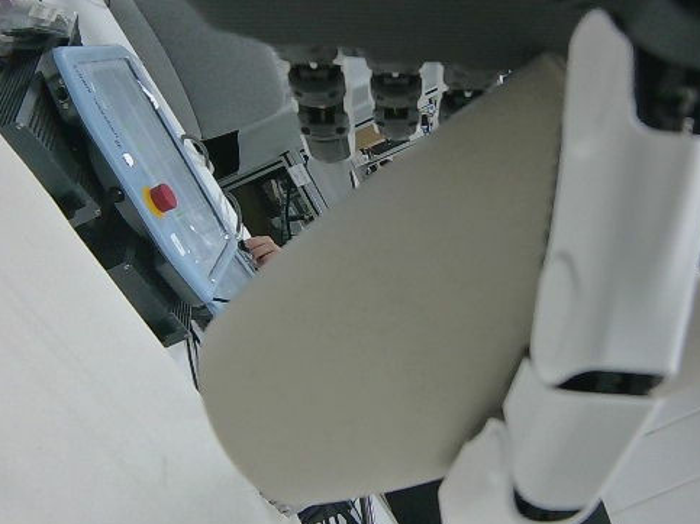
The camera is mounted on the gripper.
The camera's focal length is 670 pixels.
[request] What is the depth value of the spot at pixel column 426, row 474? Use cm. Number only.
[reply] 12.3
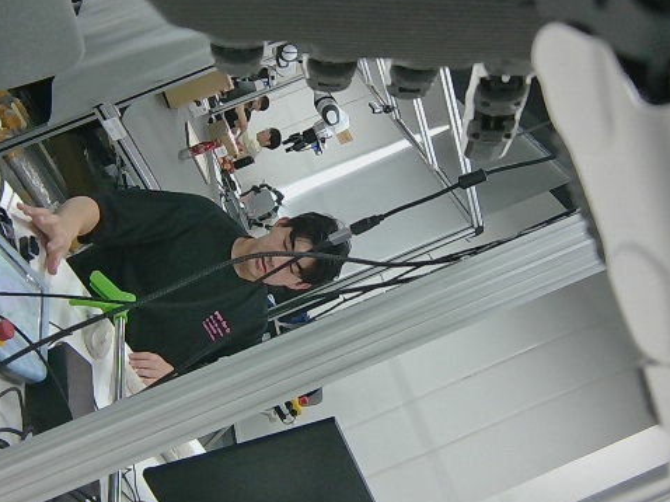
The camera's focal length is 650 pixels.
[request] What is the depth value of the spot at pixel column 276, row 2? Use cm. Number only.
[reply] 8.7
